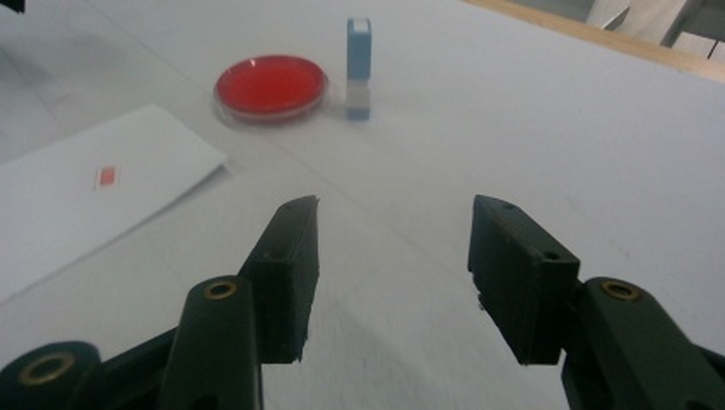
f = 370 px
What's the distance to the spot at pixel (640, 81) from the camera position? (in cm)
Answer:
30
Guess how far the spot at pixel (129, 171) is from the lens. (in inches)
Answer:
9
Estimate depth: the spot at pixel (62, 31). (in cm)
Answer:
35
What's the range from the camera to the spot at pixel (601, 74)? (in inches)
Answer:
12
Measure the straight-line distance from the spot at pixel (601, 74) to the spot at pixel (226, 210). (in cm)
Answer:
31
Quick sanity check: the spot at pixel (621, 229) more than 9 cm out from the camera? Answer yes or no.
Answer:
yes
